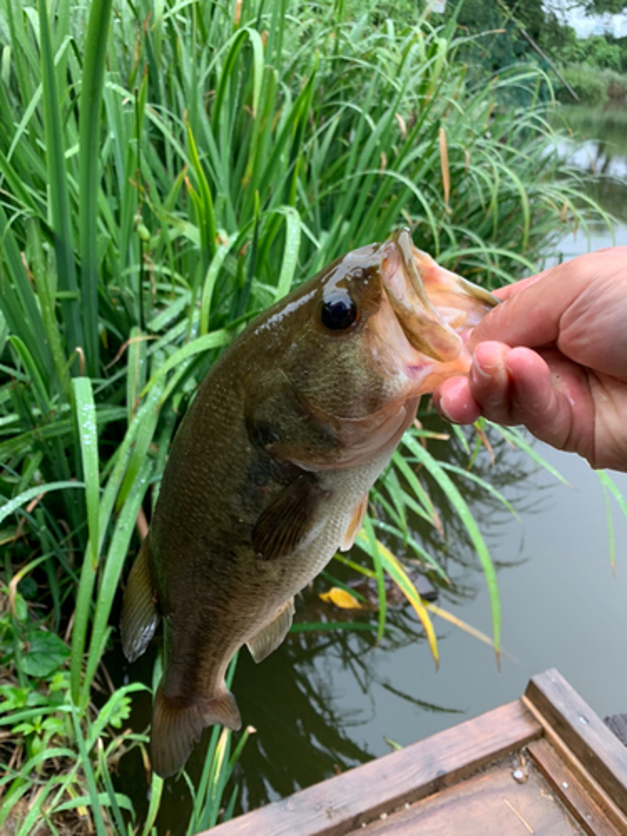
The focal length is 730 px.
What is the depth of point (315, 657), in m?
0.568
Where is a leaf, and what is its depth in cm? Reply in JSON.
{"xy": [405, 589], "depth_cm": 47.2}
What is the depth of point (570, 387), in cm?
29.2
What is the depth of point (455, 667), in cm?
58.1
